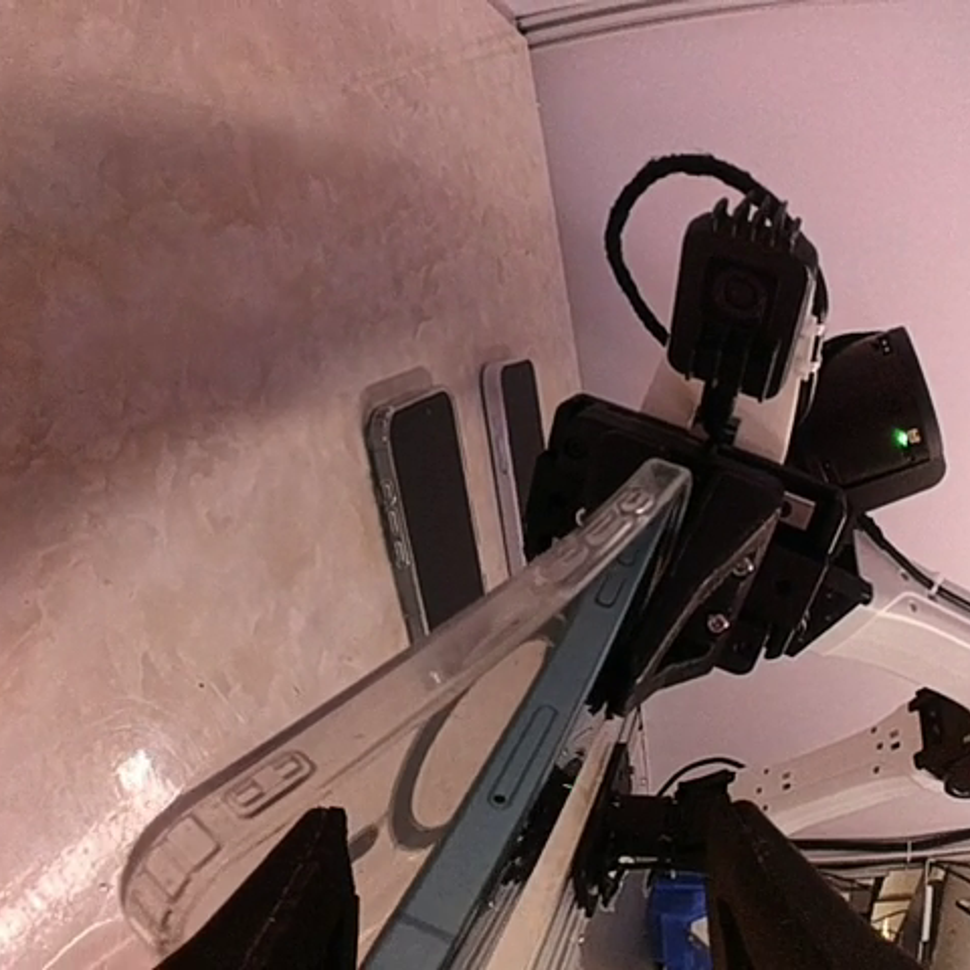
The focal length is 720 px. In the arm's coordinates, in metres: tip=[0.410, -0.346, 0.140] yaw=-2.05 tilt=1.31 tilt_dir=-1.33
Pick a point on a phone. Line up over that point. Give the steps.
Phone: pixel (512, 405)
Spot straight below the gripper: (26, 746)
Gap right in the image ≈ 0.299 m
Gap up in the image ≈ 0.182 m
Image right, in the arm's axes = (cos(yaw), sin(yaw)) = (cos(-2.05), sin(-2.05)) = (-0.461, -0.887)
Image up, in the arm's axes = (-sin(yaw), cos(yaw)) = (0.887, -0.461)
Move = gap right × image right + gap up × image up = 0.299 × (-0.461, -0.887) + 0.182 × (0.887, -0.461) = (0.024, -0.349) m
Target = tip + move = (0.410, -0.346) + (0.024, -0.349) = (0.434, -0.695) m
Length of the move = √(0.024² + (-0.349)²) = 0.350 m
Already lined up (within 0.02 m)? 0.350 ≥ 0.02, so no
